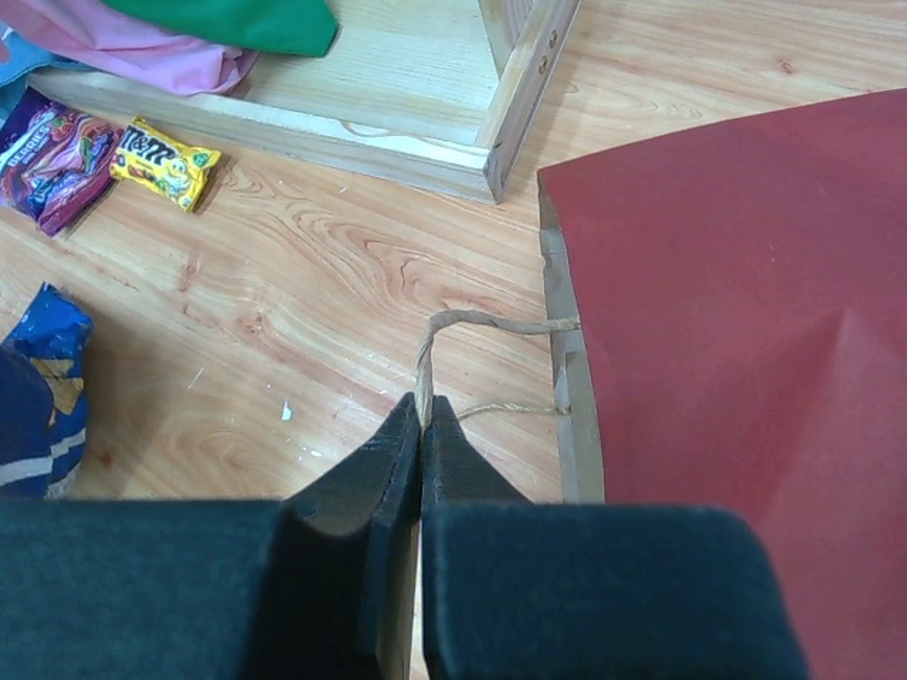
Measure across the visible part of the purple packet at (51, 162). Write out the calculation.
Actual size: about 12.3 cm
Endpoints: (28, 216), (75, 110)
Size in the image = sqrt((75 - 28)^2 + (216 - 110)^2) = 116 px
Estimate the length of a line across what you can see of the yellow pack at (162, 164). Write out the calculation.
Actual size: about 5.2 cm
Endpoints: (151, 190), (174, 139)
Size in the image = sqrt((174 - 151)^2 + (190 - 139)^2) = 56 px
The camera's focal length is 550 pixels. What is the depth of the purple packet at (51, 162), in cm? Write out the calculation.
Distance = focal length * actual size / size in the image = 550 * 12.3 / 116 = 58.3 cm
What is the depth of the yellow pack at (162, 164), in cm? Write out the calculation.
Distance = focal length * actual size / size in the image = 550 * 5.2 / 56 = 51.1 cm
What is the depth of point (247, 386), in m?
0.44
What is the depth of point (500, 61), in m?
0.41
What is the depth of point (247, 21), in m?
0.47
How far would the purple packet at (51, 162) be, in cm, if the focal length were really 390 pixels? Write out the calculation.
Distance = focal length * actual size / size in the image = 390 * 12.3 / 116 = 41.4 cm
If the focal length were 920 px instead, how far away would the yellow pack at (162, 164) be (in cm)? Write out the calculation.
Distance = focal length * actual size / size in the image = 920 * 5.2 / 56 = 85.4 cm
